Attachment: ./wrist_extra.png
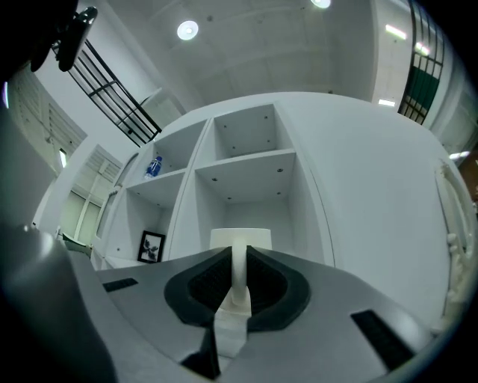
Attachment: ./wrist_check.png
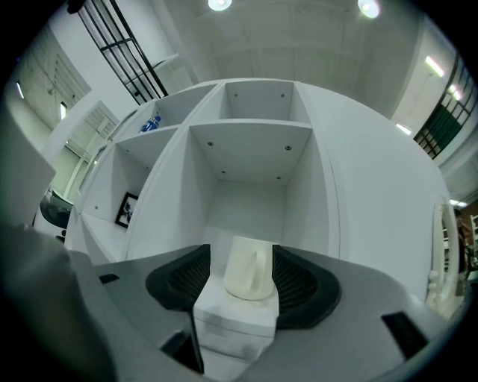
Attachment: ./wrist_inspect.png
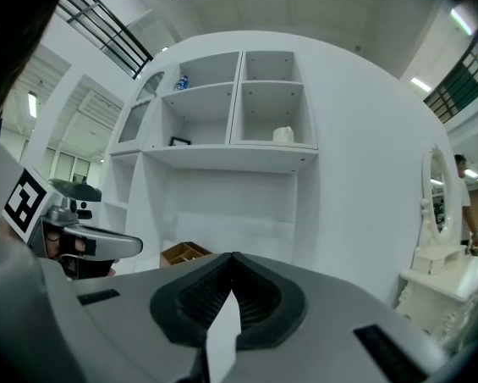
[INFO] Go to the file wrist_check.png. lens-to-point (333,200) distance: 11.5cm
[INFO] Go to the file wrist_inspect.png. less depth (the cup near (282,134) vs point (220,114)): the cup near (282,134)
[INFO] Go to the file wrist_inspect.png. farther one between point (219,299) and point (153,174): point (153,174)
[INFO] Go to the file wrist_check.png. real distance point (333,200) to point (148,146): 49.9cm
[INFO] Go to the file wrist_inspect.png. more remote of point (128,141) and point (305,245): point (128,141)
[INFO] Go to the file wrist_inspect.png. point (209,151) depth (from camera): 44.7cm
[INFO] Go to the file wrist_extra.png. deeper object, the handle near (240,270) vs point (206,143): point (206,143)
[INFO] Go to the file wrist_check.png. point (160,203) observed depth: 17.8cm
